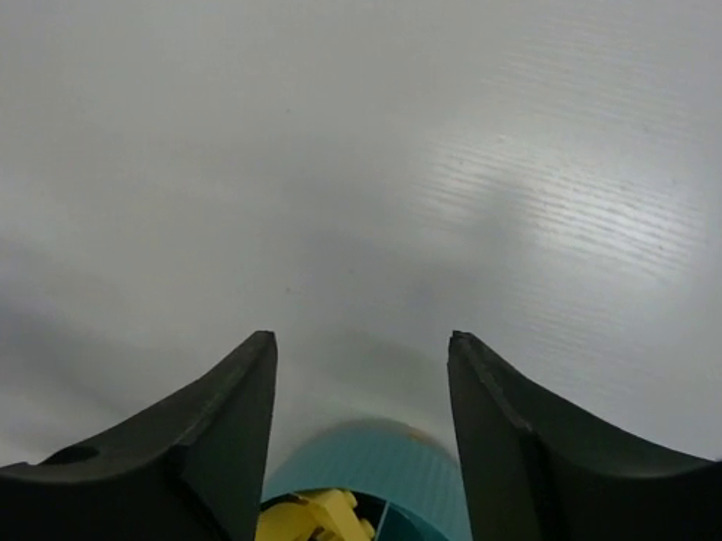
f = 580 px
The spot at 24,391: more than 55 cm from the lens or not? (Y/N)

N

What's the camera's distance to the spot at 161,468? Answer in a sentence.

The spot at 161,468 appears at a camera distance of 6.6 cm.

Ranking the spot at 353,315 and the spot at 406,499 by distance from the camera, which comes out farther? Answer in a sentence.

Seen from the camera, of the spot at 353,315 and the spot at 406,499 the further one is the spot at 353,315.

Can you tell how far the spot at 515,243 is from the camera? Answer in a sentence.

The camera is separated from the spot at 515,243 by 32.4 cm.

